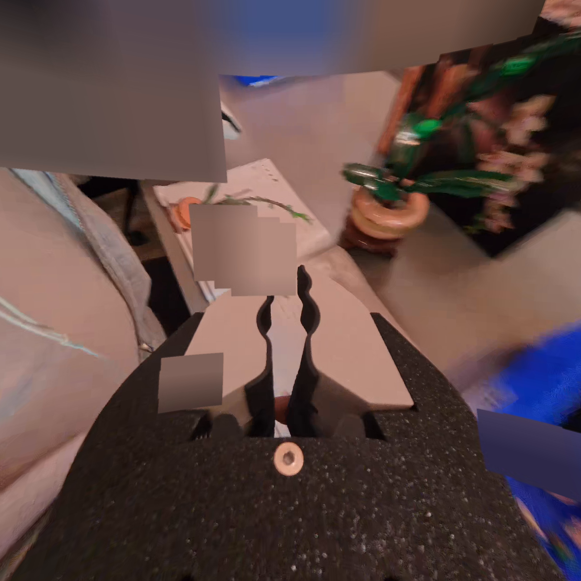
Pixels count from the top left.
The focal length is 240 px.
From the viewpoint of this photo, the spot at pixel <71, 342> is 18.0 cm away.
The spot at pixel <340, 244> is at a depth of 32.4 cm.
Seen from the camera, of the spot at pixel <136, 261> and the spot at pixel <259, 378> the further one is the spot at pixel <136, 261>.
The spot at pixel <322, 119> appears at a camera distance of 45.4 cm.
